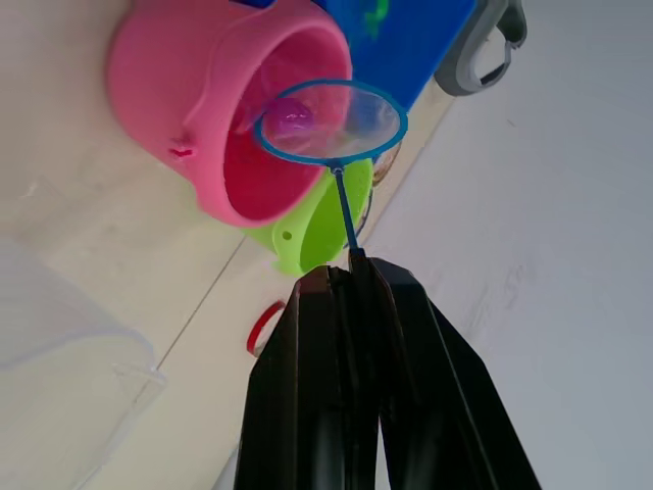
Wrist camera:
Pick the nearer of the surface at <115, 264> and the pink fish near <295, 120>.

The pink fish near <295, 120>

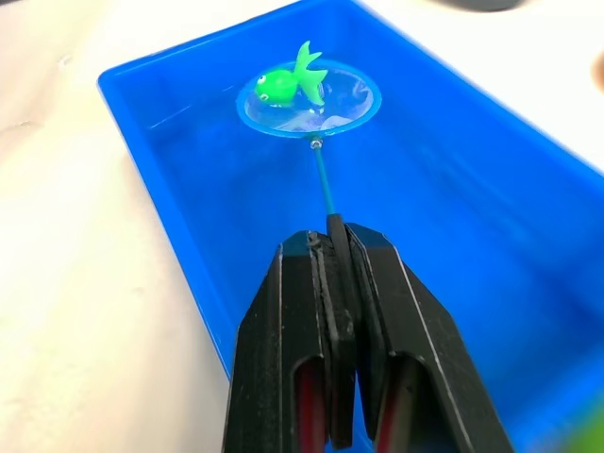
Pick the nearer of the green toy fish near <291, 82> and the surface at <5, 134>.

The green toy fish near <291, 82>

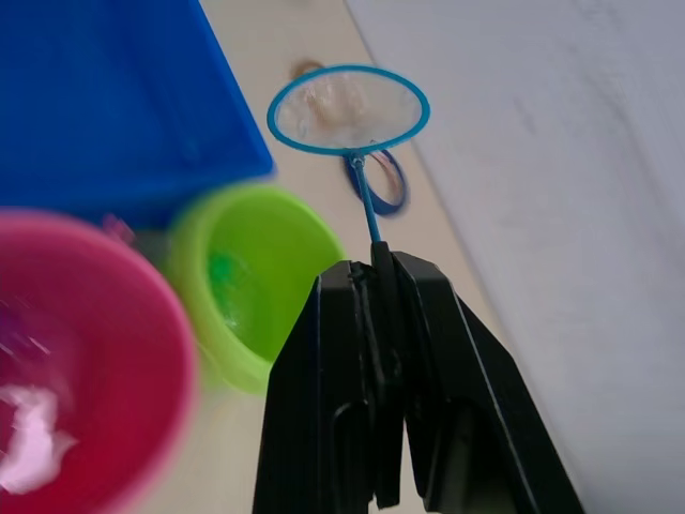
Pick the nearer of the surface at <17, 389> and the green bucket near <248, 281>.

The surface at <17, 389>

